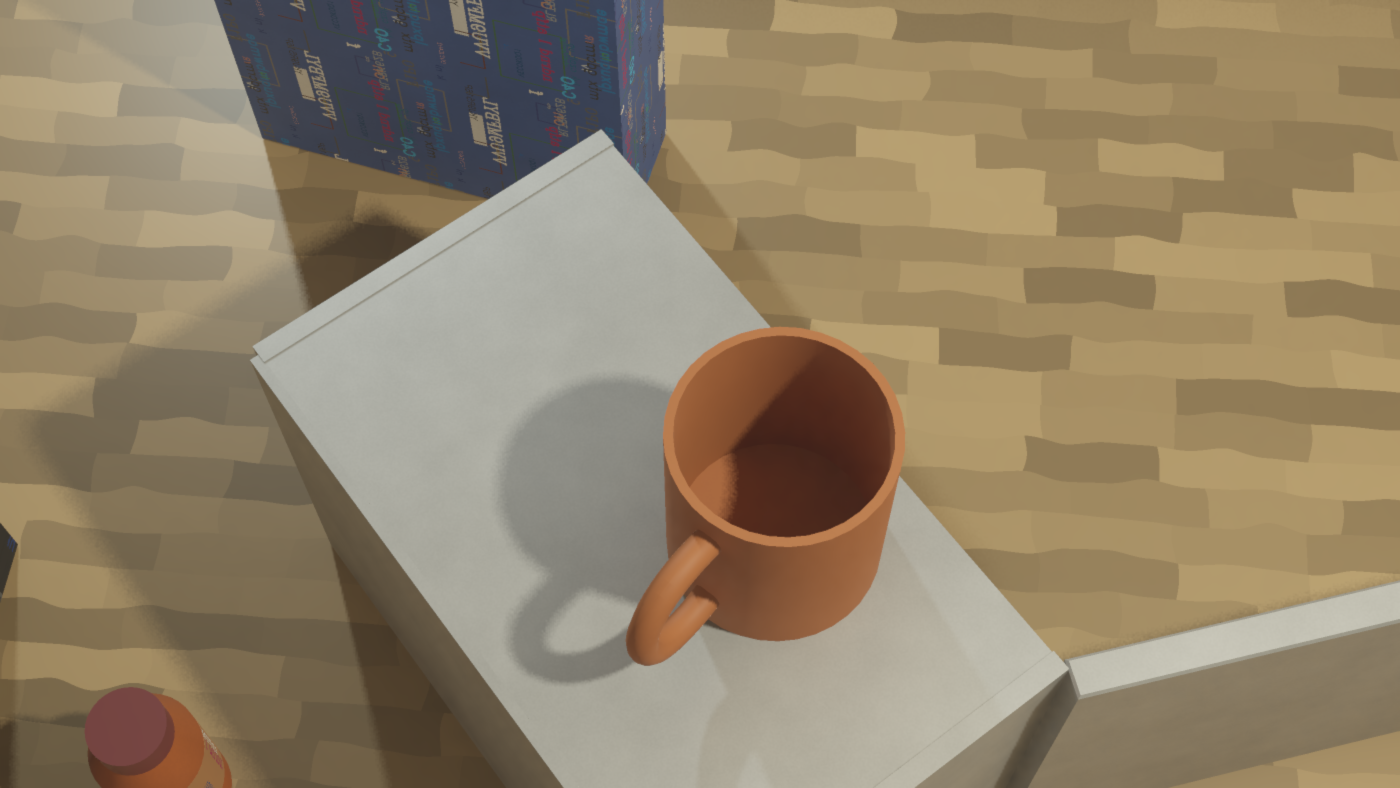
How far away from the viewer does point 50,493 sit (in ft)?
2.876

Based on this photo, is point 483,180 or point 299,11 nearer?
point 299,11

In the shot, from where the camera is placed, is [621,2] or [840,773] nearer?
[840,773]

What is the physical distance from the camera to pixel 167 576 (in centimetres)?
86.0

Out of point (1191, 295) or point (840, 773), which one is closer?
point (840, 773)

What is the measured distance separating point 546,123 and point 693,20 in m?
0.152

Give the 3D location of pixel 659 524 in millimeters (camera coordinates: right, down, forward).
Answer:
(-14, 44, 682)

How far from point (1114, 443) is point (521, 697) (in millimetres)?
344

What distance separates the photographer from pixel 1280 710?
742mm

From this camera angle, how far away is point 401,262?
72.5 cm

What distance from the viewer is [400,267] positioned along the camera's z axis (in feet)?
2.377

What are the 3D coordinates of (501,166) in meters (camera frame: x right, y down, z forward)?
(-0.090, -0.103, 0.911)

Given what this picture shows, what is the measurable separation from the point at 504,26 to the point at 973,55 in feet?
0.888

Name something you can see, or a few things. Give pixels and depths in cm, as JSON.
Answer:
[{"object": "mug", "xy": [774, 473], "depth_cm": 68.6}]

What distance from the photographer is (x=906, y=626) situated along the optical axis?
666 mm

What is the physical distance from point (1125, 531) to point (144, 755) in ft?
1.364

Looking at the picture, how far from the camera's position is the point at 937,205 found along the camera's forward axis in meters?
0.942

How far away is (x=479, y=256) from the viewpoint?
72.7cm
